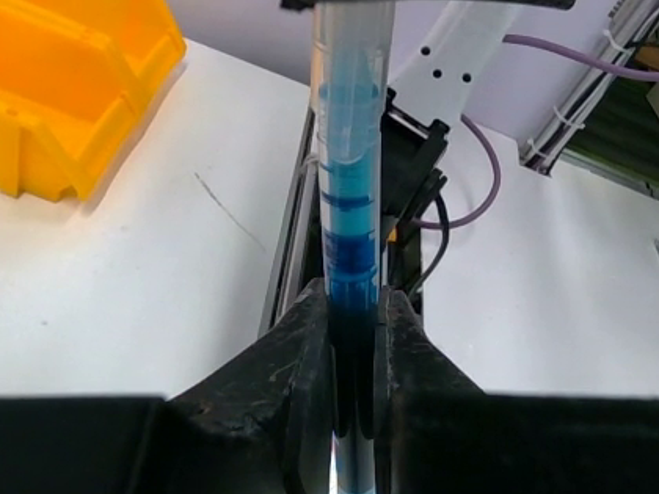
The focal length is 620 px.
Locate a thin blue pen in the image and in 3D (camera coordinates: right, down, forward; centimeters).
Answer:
[352, 210], at (0.4, -0.6, 10.2)

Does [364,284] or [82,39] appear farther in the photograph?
[82,39]

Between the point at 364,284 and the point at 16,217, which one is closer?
the point at 364,284

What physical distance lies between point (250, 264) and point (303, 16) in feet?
1.121

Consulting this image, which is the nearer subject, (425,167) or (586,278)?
(425,167)

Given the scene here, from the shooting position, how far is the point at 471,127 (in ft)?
2.516

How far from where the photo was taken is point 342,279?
4.35 inches

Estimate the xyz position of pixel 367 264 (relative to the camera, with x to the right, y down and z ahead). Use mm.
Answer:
(7, 3, 109)

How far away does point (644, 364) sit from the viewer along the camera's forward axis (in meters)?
0.605

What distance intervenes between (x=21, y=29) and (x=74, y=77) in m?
0.050

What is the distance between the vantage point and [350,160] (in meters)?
0.097

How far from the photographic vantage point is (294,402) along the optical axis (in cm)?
8.0

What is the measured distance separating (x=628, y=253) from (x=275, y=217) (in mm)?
461

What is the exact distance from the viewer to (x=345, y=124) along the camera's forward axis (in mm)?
94

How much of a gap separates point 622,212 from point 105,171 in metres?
0.649

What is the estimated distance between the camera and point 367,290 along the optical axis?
113 millimetres

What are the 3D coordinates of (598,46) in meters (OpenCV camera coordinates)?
(0.316, -0.236, 0.691)

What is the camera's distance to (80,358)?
0.406 metres
